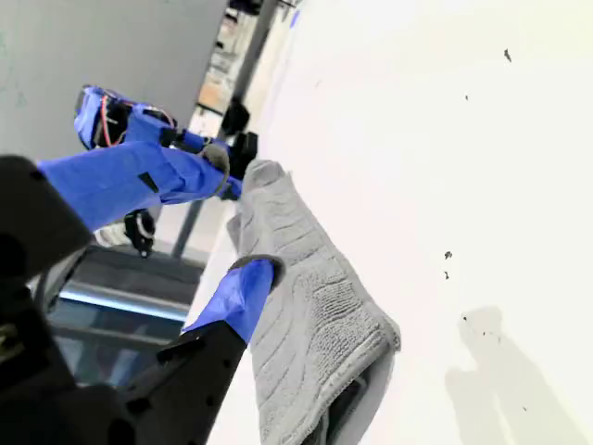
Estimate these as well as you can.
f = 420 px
Camera distance of the spot at pixel <517, 58>? Reply in plain English.
Answer:
It's 18.3 cm away.
the camera and the spot at pixel <484, 139> less than 30 cm apart? Write 1 for yes and 0 for no.
Answer:
1
Depth order question: does the spot at pixel <494, 247> come after the spot at pixel <422, 95> going away from the camera? Write 1 for yes and 0 for no.
Answer:
0
Check whether the distance from the camera to the spot at pixel <437, 316> is below 8.3 cm. Write 1 for yes and 0 for no.
Answer:
0
From where this photo was taken, how far away is the spot at pixel <379, 245>? Reply in plain English.
Answer:
Depth: 23.1 cm.
Tell me how far into the scene the spot at pixel <49, 36> sits, measured from the camera. Reply in plain English.
Answer:
That's 71.9 cm.
Estimate the true distance between the spot at pixel <517, 58> and the spot at pixel <494, 247>. Reply in plain English.
Answer:
Approximately 8.7 cm.
